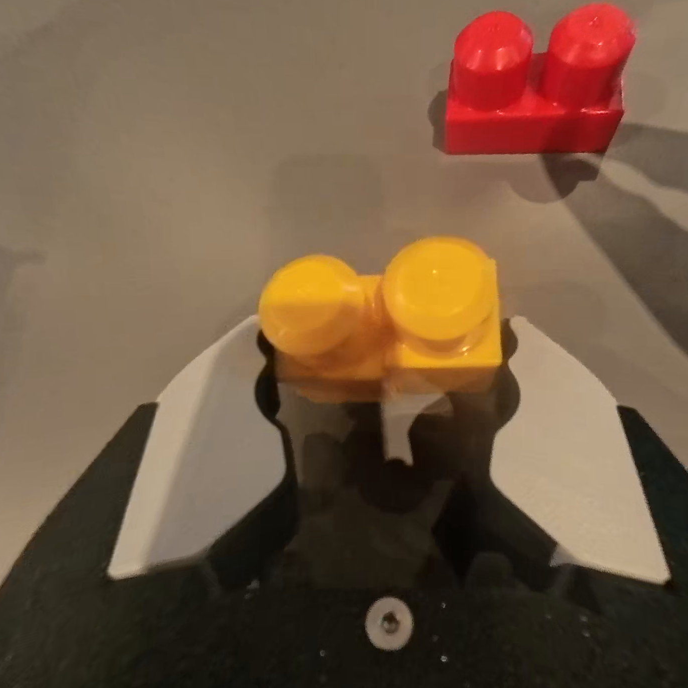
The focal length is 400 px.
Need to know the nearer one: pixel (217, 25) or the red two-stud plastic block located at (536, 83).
The red two-stud plastic block located at (536, 83).
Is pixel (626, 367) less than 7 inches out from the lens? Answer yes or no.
Yes.
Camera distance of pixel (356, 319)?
9.7 centimetres.
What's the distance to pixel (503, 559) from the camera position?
5.8 centimetres.
